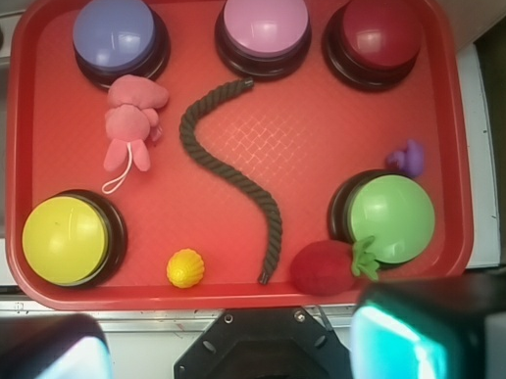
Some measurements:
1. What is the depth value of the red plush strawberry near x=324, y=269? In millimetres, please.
It's roughly 244 mm from the lens.
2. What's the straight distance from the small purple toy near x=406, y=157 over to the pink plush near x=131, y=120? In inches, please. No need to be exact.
Just about 9 in.
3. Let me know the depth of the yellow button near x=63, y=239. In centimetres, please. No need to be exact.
Looks like 25 cm.
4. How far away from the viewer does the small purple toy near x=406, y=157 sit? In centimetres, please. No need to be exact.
Maybe 27 cm.
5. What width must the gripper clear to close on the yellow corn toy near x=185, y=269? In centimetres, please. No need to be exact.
Around 3 cm, I'd say.
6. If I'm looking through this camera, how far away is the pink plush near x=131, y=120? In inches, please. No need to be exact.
Close to 10 in.
